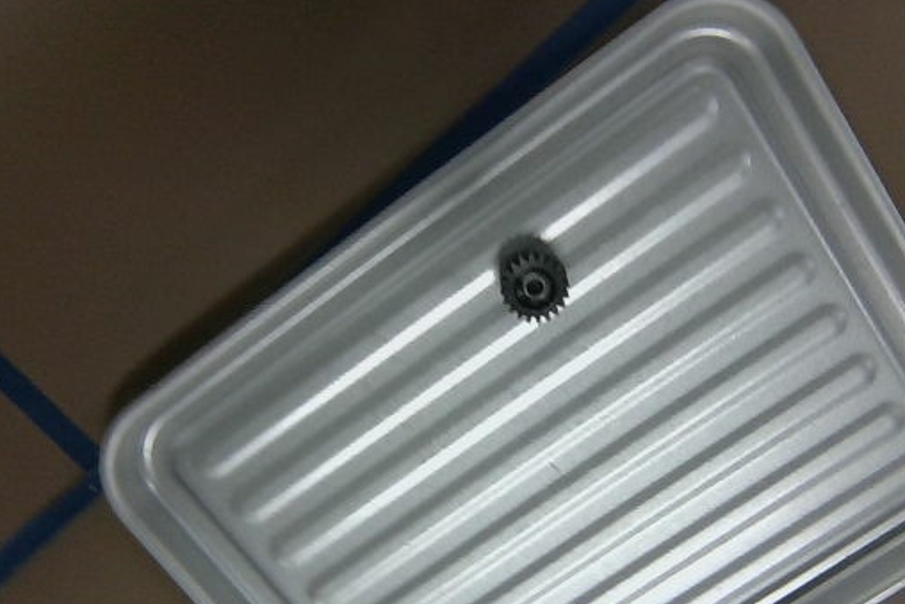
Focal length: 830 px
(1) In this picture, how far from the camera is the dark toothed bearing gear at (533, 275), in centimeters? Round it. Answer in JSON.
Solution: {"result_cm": 27}
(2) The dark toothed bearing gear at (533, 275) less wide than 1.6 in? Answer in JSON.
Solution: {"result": true}
